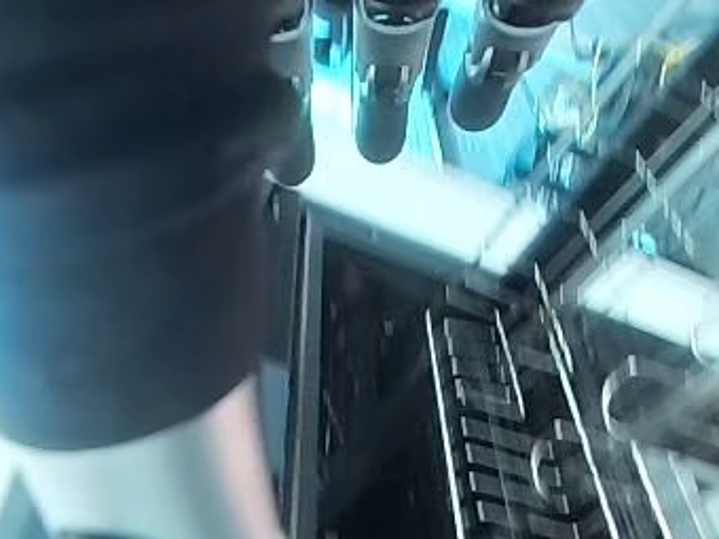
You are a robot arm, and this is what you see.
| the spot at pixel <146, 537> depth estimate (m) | 0.076 |
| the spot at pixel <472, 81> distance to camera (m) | 0.153 |
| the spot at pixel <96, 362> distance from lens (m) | 0.061 |
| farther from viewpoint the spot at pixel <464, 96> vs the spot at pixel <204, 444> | spot at pixel <464, 96> |
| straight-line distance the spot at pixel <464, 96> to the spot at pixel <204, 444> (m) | 0.117 |
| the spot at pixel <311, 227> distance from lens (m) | 0.562 |
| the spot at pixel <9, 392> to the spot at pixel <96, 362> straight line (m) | 0.010 |
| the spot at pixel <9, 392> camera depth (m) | 0.062 |
